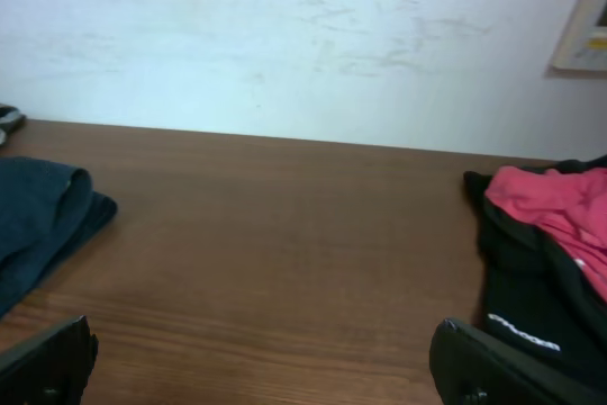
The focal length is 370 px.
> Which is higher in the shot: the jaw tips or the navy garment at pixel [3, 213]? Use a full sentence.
The navy garment at pixel [3, 213] is higher in the shot.
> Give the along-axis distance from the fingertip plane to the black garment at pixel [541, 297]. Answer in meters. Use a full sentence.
To be level with the black garment at pixel [541, 297], the gripper must still advance 0.190 m.
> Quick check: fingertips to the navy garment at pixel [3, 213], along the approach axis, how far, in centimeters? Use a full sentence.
For the fingertips to be even with the navy garment at pixel [3, 213], the arm must advance 25.3 cm.
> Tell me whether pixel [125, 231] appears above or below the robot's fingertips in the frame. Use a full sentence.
Pixel [125, 231] appears above the robot's fingertips in the frame.
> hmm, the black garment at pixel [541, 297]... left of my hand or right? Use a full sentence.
With the gripper as reference, the black garment at pixel [541, 297] sits to the right.
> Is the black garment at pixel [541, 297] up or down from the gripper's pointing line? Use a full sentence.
For pointing at the black garment at pixel [541, 297], the required vertical shift in the gripper's own frame is down.
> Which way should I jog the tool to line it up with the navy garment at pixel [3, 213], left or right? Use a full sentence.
With the gripper as reference, the navy garment at pixel [3, 213] sits to the left.
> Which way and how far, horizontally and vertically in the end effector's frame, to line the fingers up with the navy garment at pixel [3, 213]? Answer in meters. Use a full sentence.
Aligning the claw with the navy garment at pixel [3, 213] in the gripper's frame takes 0.262 m left and 0.091 m down.
